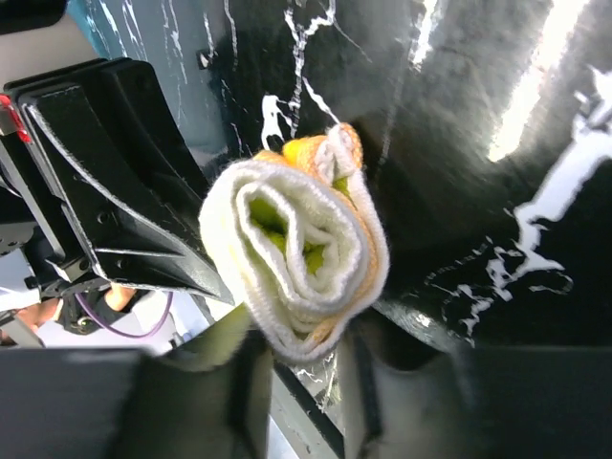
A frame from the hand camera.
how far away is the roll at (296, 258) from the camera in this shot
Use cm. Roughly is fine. Approx. 9cm
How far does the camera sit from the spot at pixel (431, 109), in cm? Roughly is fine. Approx. 9cm
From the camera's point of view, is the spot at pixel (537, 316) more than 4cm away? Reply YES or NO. YES
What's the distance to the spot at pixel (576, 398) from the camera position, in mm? Approx. 31mm
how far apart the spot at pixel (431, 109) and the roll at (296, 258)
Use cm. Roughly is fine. Approx. 5cm
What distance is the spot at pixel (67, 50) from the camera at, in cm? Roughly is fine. Approx. 17cm
